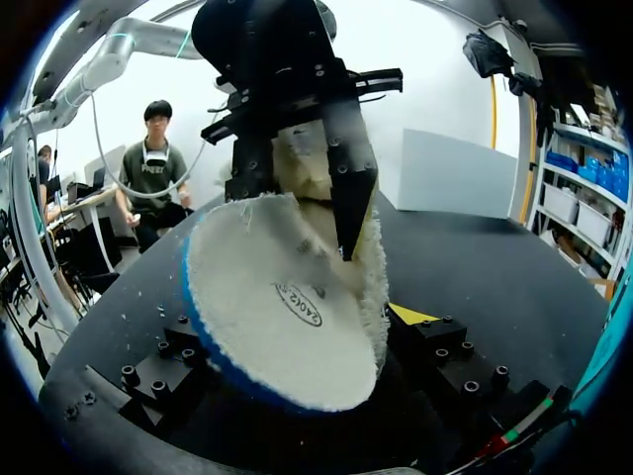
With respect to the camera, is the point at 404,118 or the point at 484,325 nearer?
the point at 484,325

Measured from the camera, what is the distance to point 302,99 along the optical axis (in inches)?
4.07

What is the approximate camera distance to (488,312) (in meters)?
0.119

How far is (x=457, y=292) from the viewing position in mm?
146

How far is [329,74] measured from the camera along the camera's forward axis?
95 millimetres

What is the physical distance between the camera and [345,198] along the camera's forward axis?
91mm

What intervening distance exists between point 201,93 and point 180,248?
1.617m

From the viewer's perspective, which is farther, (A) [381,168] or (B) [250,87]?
(A) [381,168]

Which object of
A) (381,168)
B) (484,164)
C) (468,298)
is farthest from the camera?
(381,168)

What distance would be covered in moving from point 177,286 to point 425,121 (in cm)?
178.9

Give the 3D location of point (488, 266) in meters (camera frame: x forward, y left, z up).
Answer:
(0.175, -0.192, -0.036)

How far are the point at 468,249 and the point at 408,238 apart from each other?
0.082 metres

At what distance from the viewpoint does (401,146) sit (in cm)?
30.4

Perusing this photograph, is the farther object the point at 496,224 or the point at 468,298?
the point at 496,224

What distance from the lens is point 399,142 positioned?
1.022 ft

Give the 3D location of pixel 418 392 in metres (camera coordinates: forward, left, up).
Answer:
(0.077, -0.054, -0.083)

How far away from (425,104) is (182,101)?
1.937 m

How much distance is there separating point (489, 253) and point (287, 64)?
0.290 m

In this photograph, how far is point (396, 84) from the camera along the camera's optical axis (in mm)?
96

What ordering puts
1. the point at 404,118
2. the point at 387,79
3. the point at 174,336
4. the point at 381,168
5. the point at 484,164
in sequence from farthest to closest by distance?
the point at 404,118, the point at 381,168, the point at 484,164, the point at 387,79, the point at 174,336

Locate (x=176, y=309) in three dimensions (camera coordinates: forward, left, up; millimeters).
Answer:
(128, 109, -58)

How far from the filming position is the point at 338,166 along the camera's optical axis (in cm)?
9.1

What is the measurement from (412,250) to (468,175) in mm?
230
